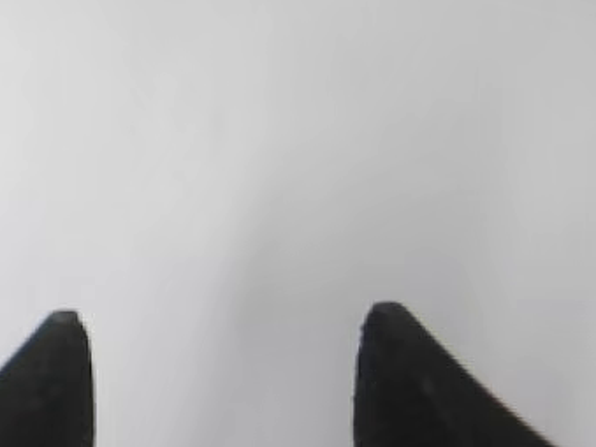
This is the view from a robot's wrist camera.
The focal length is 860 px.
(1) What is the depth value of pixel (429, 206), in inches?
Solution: 11.2 inches.
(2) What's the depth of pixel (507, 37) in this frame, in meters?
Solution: 0.290 meters.
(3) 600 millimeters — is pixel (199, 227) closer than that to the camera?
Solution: Yes.
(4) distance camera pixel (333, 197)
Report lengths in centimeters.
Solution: 27.6 centimeters.
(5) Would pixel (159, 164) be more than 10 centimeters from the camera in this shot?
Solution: Yes.
